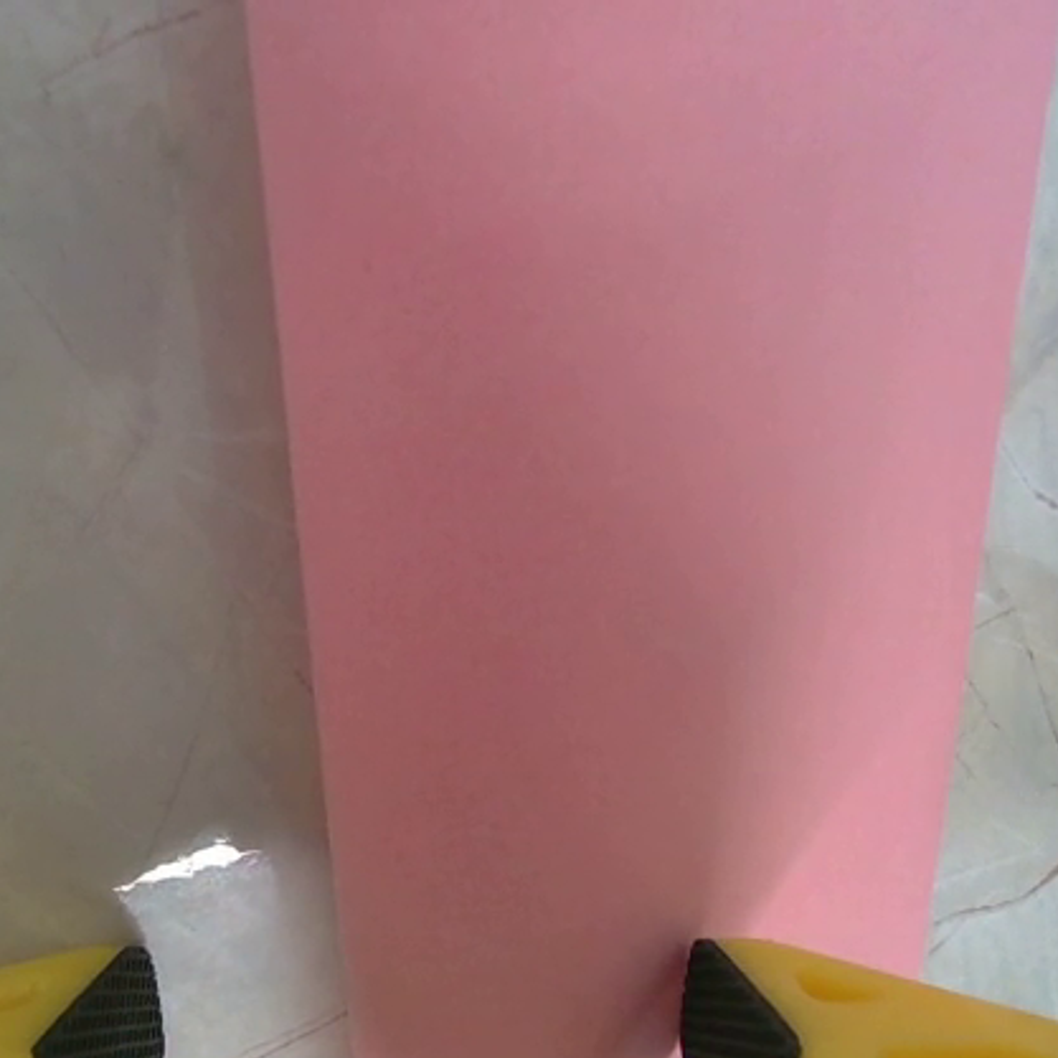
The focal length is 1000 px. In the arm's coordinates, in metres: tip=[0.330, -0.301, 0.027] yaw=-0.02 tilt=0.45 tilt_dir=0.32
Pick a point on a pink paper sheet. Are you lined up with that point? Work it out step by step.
Pink paper sheet: pixel (650, 277)
Where the gripper would land: (381, 940)
Error right in the picture ≈ 0.025 m
Error up in the picture ≈ 0.064 m
Picture right, in the arm's axes = (cos(yaw), sin(yaw)) = (cos(-0.02), sin(-0.02)) = (1.000, -0.020)
Picture up, in the arm's axes = (-sin(yaw), cos(yaw)) = (0.020, 1.000)
Move = error right × picture right + error up × picture up = 0.025 × (1.000, -0.020) + 0.064 × (0.020, 1.000) = (0.026, 0.064) m
Goal = tip + move = (0.330, -0.301) + (0.026, 0.064) = (0.356, -0.237) m
Length of the move = √(0.026² + 0.064²) = 0.069 m
Lined up (within 0.02 m)? 0.069 ≥ 0.02, so no
